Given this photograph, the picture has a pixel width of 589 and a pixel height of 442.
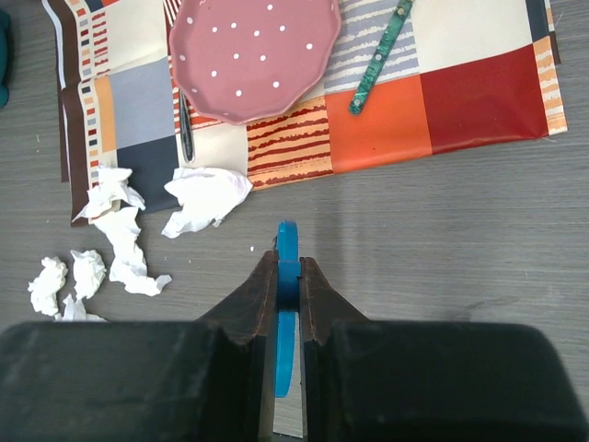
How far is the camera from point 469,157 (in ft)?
1.047

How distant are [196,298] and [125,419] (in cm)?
39.8

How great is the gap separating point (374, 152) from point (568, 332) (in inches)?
8.68

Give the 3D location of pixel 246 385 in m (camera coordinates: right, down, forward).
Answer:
(-0.008, 0.026, 0.057)

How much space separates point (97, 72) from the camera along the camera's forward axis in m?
0.466

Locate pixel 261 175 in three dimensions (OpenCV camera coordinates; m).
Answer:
(-0.035, -0.047, 0.375)

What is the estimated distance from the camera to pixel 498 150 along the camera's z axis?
31.2cm

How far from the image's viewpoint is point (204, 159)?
0.408 m

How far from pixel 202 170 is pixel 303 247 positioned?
0.141 metres

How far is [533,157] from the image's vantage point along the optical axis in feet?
0.994

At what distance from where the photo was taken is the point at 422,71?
0.332 m

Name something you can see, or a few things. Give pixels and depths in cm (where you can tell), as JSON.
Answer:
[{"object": "dark utensil", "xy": [186, 129], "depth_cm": 41.5}, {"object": "blue brush", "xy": [287, 241]}]

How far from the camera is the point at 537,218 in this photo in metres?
0.300

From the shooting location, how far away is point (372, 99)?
0.346m

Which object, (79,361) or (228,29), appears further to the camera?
(228,29)

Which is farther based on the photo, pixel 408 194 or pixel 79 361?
pixel 408 194

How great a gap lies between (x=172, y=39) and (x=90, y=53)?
0.150m

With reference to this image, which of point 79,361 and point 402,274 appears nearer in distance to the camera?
point 79,361
